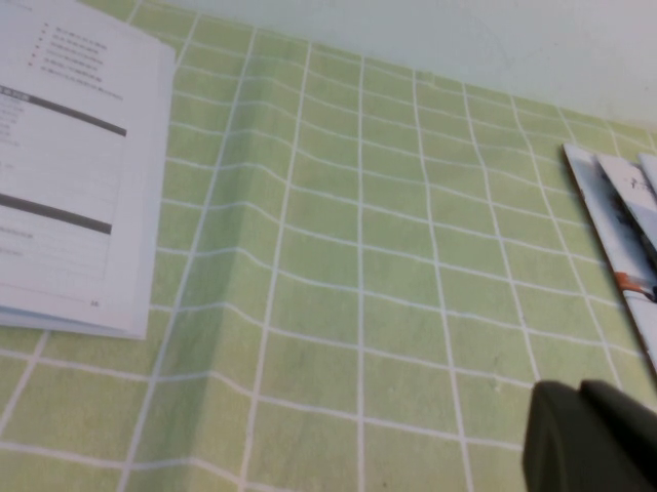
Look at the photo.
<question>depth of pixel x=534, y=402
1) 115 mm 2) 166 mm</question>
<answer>1</answer>
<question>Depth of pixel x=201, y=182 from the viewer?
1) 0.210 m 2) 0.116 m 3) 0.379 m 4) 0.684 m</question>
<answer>3</answer>
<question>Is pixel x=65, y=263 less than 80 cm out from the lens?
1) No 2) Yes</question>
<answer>2</answer>
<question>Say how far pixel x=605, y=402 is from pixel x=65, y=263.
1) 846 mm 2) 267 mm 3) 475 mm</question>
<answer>2</answer>
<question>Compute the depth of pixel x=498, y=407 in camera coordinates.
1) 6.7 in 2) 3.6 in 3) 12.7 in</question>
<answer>3</answer>
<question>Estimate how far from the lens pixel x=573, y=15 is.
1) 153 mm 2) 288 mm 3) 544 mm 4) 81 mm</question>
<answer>3</answer>
